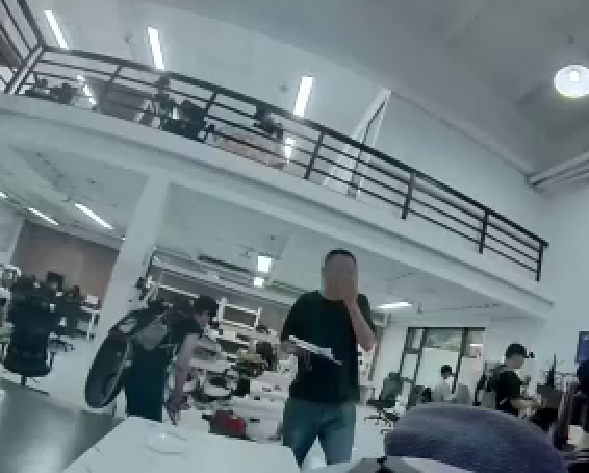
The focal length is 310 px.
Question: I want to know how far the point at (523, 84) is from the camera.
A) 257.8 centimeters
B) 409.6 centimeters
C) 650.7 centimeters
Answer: B

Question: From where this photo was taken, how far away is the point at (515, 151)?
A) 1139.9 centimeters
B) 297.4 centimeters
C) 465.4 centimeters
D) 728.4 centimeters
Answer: C

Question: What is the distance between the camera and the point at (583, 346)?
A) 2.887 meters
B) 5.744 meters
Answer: A

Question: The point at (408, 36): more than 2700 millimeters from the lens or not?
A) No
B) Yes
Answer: B

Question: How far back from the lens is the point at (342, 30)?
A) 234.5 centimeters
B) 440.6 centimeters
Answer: B

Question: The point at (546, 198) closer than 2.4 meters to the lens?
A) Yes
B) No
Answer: B

